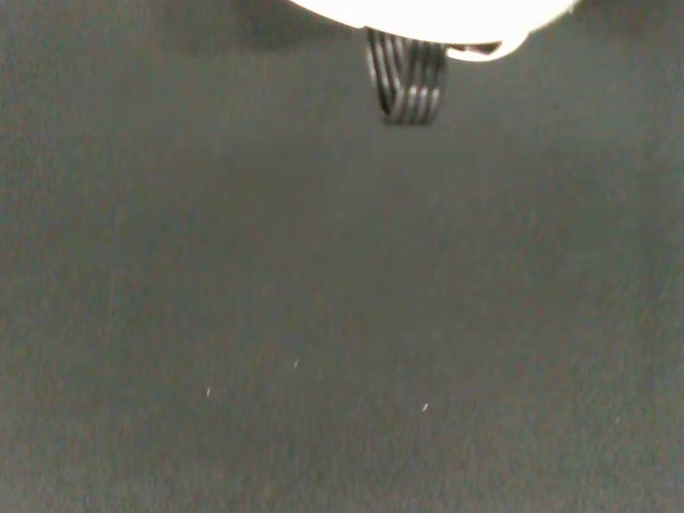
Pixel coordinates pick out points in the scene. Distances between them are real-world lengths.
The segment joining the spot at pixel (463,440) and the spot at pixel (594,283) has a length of 2.6 inches.
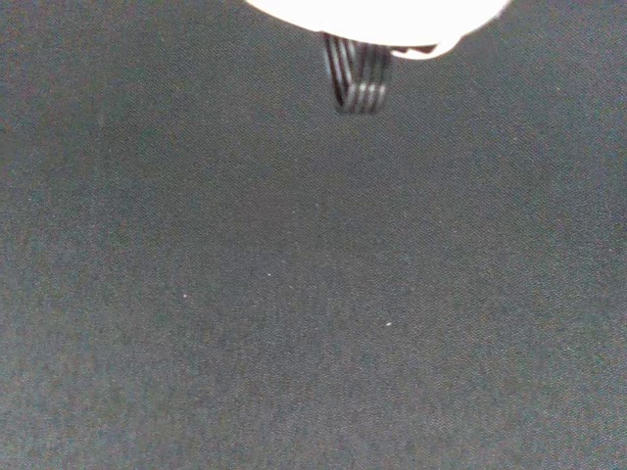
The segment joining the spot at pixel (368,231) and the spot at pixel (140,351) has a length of 3.5 inches.
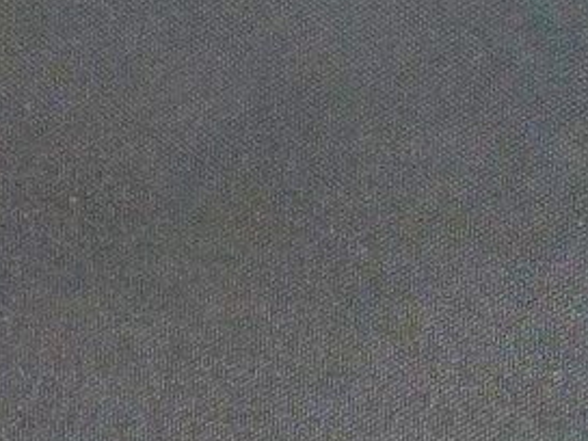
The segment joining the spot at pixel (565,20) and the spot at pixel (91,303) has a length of 3.5 inches.
